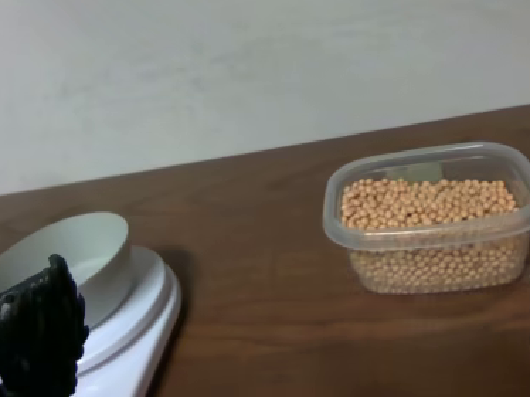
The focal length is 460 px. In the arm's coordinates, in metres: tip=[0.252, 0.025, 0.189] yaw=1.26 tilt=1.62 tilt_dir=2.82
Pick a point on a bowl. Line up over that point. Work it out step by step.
Bowl: at (85, 238)
Where the gripper would land: below the image
Gap right in the image ~ -0.229 m
Gap up in the image ~ 0.275 m
Image right, in the arm's axes = (cos(yaw), sin(yaw)) = (cos(1.26), sin(1.26)) = (0.306, 0.952)
Image up, in the arm's axes = (-sin(yaw), cos(yaw)) = (-0.952, 0.306)
Move = gap right * image right + gap up * image up = -0.229 * (0.306, 0.952) + 0.275 * (-0.952, 0.306) = (-0.332, -0.134) m
Goal = tip + move = (0.252, 0.025) + (-0.332, -0.134) = (-0.080, -0.109) m
Length of the move = sqrt((-0.332)**2 + (-0.134)**2) = 0.358 m
Lined up before moving (within 0.02 m)? 0.358 >= 0.02, so no
